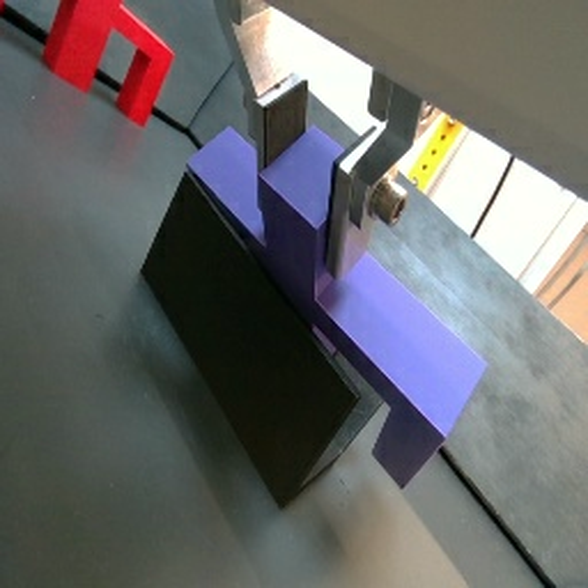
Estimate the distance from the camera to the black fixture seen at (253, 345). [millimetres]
158

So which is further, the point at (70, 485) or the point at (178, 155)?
point at (178, 155)

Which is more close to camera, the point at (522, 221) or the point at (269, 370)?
point at (269, 370)

